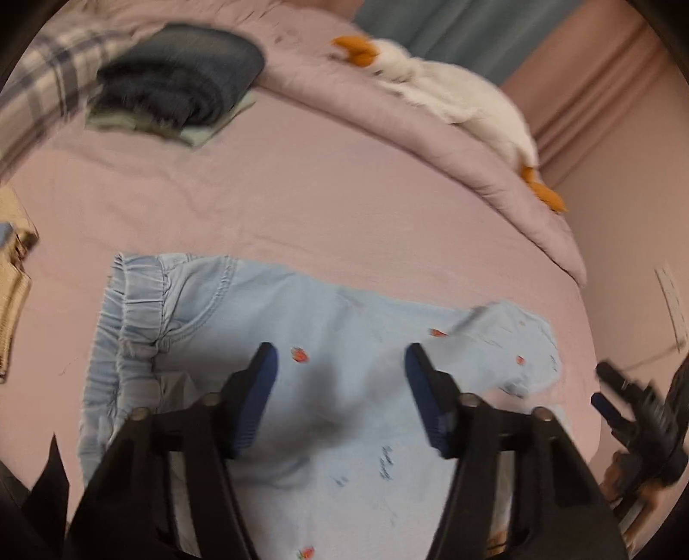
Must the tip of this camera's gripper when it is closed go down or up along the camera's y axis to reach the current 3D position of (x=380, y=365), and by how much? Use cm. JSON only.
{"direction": "down", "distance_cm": 4.1}

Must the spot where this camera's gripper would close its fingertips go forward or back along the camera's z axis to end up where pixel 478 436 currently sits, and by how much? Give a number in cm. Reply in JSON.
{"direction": "back", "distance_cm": 7.3}

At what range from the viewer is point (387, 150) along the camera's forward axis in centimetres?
45.8

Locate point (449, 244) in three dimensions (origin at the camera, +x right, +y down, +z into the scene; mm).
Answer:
(165, -60, 396)

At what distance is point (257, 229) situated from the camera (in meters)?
0.26

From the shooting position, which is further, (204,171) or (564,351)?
(564,351)

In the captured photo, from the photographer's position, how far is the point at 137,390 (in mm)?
115

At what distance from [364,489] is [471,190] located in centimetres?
60.8

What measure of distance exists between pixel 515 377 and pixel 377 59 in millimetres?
742

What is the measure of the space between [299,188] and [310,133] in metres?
0.14

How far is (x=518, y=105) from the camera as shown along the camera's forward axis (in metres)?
0.94

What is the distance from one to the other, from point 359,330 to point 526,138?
79.9 centimetres

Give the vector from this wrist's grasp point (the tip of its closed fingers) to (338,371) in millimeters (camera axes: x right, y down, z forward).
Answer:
(-6, 39, 79)

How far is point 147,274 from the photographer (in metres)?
0.13

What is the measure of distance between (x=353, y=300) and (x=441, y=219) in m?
0.25

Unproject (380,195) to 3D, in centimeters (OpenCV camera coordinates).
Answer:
(5.1, -12.6, 37.3)

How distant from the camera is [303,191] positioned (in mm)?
309

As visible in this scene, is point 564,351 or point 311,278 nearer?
point 311,278

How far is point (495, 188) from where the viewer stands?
0.53 meters

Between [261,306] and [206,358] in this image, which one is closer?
[206,358]

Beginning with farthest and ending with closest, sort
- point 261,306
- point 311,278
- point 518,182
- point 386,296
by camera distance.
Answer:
point 518,182 → point 386,296 → point 311,278 → point 261,306

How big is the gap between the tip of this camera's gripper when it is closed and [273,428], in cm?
9.7

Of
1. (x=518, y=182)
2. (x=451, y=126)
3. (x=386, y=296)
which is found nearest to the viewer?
(x=386, y=296)

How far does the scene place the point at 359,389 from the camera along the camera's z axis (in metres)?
0.20

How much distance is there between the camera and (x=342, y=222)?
1.025 feet

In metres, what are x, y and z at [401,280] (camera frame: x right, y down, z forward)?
(0.066, -0.002, 0.310)

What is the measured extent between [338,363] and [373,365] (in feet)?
0.12
